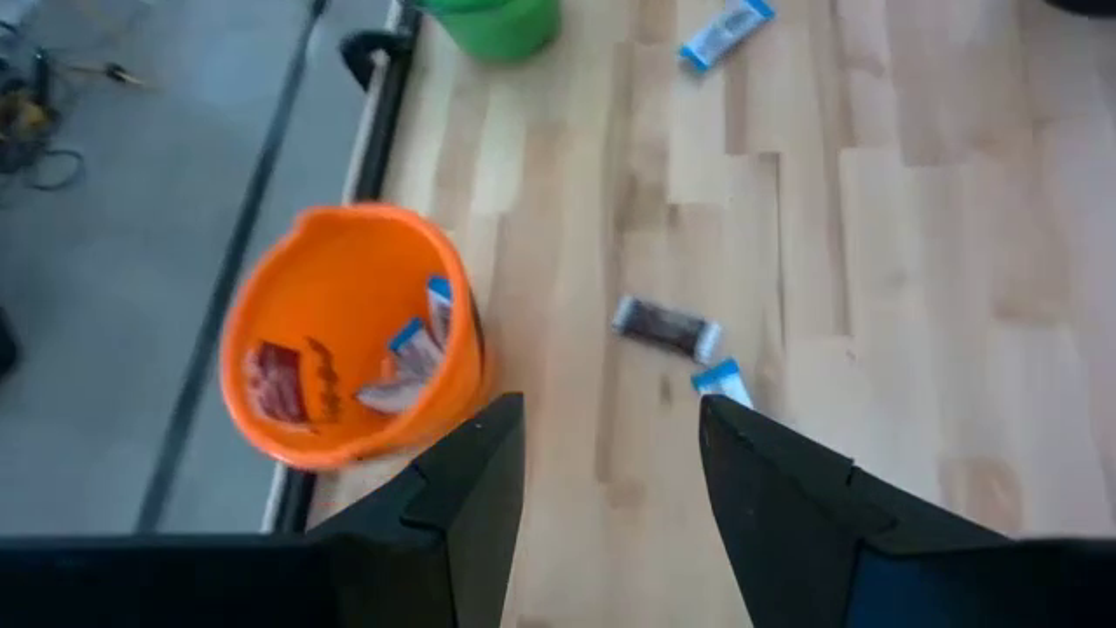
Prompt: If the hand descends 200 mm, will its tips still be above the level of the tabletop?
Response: Yes.

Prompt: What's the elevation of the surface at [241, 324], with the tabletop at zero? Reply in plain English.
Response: Relative to the tabletop, the height of the surface at [241, 324] is 129 mm.

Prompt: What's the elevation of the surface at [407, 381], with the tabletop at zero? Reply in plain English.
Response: The surface at [407, 381] is 45 mm above the tabletop.

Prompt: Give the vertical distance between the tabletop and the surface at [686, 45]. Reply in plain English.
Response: Measured up from the tabletop, the surface at [686, 45] is at 16 mm.

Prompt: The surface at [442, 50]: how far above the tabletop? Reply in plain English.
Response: Relative to the tabletop, the height of the surface at [442, 50] is 0 mm.

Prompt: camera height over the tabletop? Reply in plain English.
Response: The camera is 414 mm above the tabletop.

